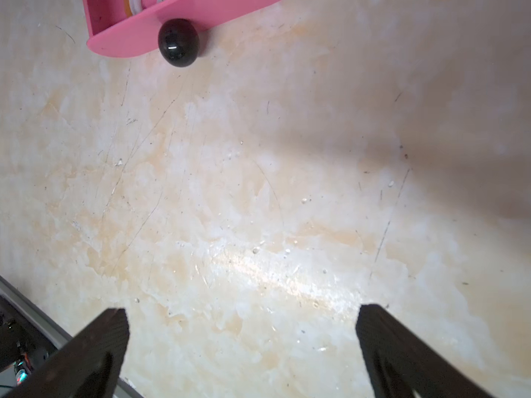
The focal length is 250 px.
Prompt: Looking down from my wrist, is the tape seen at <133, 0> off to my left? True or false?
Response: true

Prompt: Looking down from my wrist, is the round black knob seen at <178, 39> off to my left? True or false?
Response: true

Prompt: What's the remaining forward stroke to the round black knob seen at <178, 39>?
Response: In the pointing direction, the distance still to close between the jaws and the round black knob seen at <178, 39> is 14.1cm.

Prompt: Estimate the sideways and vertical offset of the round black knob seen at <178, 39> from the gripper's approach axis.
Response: The in-plane displacement from the gripper axis to the round black knob seen at <178, 39> amounts to 4.4cm to the left and 9.5cm up.

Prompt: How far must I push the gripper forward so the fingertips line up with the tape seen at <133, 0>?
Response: The gripper's remaining advance to be level with the tape seen at <133, 0> is 20.0cm.

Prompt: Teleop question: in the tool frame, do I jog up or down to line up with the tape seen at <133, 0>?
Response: For pointing at the tape seen at <133, 0>, the required vertical shift in the gripper's frame is up.

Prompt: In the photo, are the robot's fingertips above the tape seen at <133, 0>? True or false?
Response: False.

